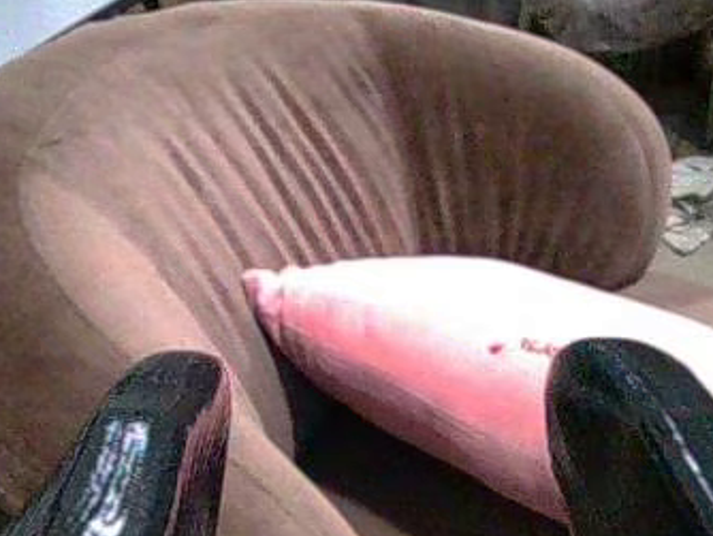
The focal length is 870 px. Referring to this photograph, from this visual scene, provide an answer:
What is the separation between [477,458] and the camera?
577 millimetres

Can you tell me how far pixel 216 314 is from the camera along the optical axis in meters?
0.647

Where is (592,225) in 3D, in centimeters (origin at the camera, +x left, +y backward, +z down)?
(-24.8, -94.3, -4.5)

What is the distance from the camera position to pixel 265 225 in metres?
0.747

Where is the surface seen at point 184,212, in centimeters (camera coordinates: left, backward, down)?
(13.1, -66.2, -4.2)

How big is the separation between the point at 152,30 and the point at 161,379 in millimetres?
727

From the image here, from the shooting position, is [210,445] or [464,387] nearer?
[210,445]

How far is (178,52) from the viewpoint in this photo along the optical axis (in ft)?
2.472

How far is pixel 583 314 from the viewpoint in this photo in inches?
24.64

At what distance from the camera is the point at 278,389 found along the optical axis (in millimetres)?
697

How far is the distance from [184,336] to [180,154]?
21.5cm

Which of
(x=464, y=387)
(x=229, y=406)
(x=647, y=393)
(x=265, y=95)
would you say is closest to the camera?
(x=647, y=393)

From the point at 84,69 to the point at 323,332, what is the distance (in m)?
0.276

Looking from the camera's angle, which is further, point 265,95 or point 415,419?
point 265,95

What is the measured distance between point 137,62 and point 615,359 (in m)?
0.683

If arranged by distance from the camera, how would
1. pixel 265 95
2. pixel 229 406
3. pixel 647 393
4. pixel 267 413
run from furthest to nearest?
pixel 265 95
pixel 267 413
pixel 229 406
pixel 647 393

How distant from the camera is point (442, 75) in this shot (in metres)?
0.905

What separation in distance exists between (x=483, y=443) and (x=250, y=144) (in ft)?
1.126

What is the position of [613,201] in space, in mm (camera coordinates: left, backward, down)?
(-268, -936, -69)

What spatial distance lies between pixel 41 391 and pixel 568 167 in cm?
65.0

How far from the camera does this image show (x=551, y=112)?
2.997 ft

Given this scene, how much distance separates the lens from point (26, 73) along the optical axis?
2.168 ft

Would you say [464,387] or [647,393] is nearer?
[647,393]
